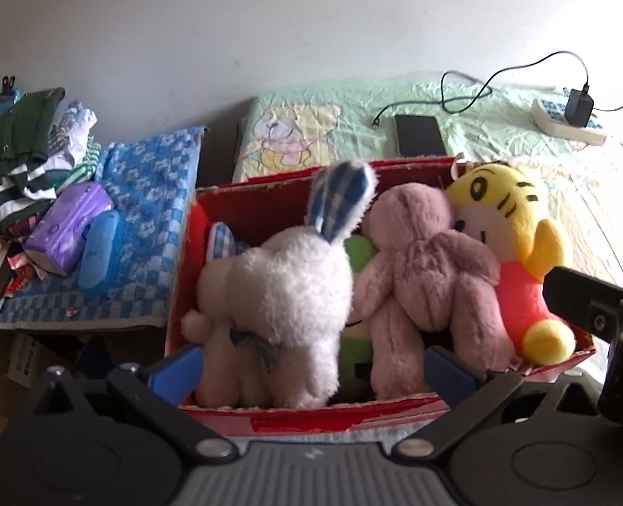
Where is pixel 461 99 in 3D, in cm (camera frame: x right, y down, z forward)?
(28.5, -29.7, 56.4)

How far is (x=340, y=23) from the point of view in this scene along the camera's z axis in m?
0.52

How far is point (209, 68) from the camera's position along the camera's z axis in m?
0.58

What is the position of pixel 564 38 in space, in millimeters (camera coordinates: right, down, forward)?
(537, -469, 470)

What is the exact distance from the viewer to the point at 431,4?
476 millimetres

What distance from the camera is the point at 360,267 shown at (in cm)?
23.3

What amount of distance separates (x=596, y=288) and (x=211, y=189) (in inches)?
10.76

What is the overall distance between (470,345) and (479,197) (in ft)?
0.36

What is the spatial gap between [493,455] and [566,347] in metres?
0.16

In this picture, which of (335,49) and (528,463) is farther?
(335,49)

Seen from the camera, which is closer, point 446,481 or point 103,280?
point 446,481

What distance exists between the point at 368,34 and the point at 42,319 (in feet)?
2.40

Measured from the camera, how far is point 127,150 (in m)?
0.60

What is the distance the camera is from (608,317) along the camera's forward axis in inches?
2.88

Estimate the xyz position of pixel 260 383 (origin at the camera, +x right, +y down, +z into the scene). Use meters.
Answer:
(-0.036, 0.091, 0.227)

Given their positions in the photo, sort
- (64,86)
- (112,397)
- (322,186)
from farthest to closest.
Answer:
(64,86) > (322,186) > (112,397)

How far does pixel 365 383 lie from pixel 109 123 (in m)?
0.77

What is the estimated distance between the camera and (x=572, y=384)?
0.07 metres

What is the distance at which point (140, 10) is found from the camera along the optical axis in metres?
0.46

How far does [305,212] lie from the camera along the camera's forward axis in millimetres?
309

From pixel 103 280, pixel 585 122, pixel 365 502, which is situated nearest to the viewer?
pixel 365 502

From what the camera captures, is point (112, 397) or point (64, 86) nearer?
point (112, 397)

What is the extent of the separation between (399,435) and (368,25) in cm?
63.3
